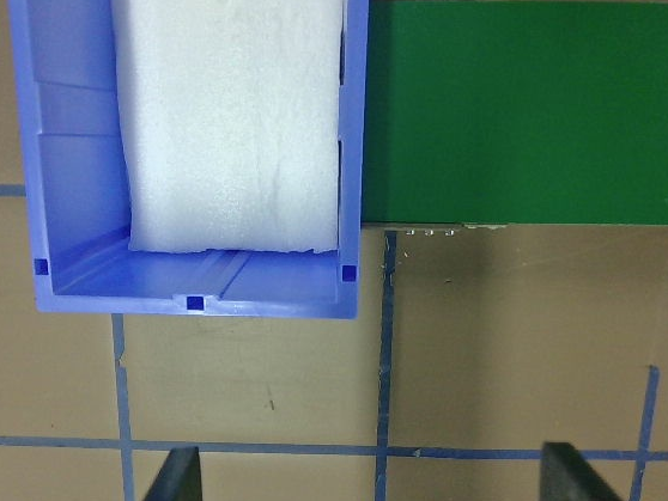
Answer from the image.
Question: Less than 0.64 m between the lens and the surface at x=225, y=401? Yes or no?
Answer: Yes.

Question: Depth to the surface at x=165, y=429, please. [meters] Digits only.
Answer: 0.512

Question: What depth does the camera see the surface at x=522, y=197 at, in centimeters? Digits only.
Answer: 39.5

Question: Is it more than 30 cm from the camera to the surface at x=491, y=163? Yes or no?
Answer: Yes.

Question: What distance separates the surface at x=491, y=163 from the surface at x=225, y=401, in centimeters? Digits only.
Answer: 31.1

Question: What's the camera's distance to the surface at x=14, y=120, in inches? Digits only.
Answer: 17.9

